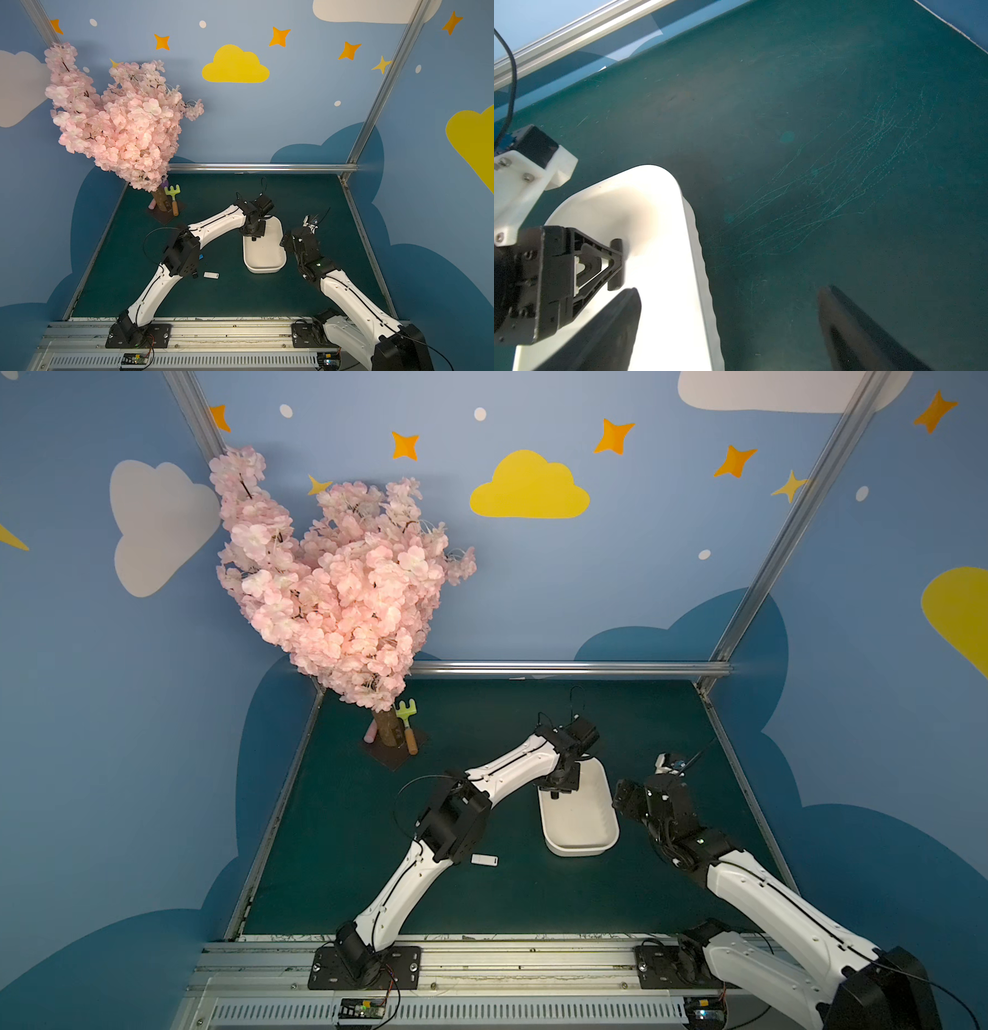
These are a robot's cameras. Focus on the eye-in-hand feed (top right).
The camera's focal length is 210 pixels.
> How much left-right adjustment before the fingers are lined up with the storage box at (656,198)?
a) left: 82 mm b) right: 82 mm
a
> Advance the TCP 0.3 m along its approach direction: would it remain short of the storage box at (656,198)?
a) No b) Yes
a
